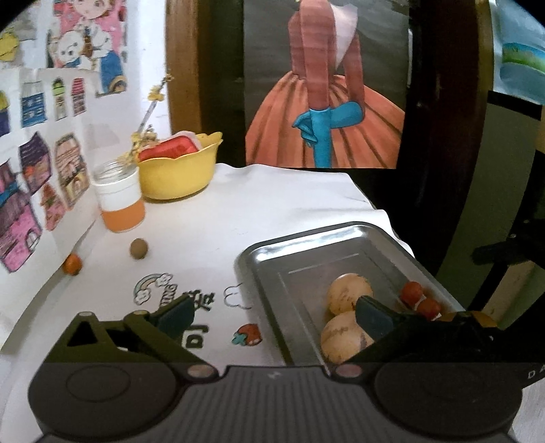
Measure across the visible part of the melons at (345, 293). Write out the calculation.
Real size ≈ 4.5 cm
Opposite edges: (327, 308), (365, 278)
Size in pixels = √((365 - 327)² + (308 - 278)²) = 48 px
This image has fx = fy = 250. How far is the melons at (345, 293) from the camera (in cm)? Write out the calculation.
Depth = focal length · real size / size in pixels = 250 · 4.5 / 48 = 23.4 cm
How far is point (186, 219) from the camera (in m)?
0.40
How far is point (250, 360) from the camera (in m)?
0.20
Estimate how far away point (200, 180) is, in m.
0.45
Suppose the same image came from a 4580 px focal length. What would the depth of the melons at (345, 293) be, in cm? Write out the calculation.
Depth = focal length · real size / size in pixels = 4580 · 4.5 / 48 = 429.4 cm
